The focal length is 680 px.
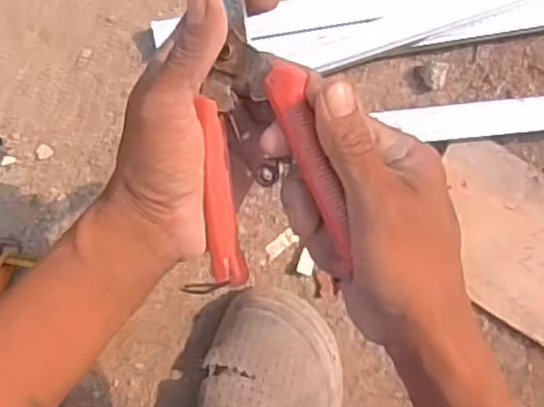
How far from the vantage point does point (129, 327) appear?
0.556 m

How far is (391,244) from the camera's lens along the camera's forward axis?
11.31 inches

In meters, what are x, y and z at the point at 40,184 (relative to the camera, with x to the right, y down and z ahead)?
(-0.185, -0.018, 0.548)

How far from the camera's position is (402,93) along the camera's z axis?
56.8 cm

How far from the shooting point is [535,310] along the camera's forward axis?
1.848 ft

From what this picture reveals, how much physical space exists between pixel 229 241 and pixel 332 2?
281 mm

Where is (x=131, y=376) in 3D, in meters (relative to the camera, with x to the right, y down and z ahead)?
(-0.109, 0.130, 0.556)

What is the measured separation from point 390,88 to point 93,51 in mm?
251

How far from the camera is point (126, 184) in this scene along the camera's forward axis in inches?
12.25

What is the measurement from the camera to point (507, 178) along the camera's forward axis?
21.77 inches

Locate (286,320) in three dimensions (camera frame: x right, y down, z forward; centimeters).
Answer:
(1.0, 8.1, 51.1)

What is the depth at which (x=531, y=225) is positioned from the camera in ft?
1.822

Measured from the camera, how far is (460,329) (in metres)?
0.298

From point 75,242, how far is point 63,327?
1.46 inches

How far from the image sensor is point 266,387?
0.517 metres
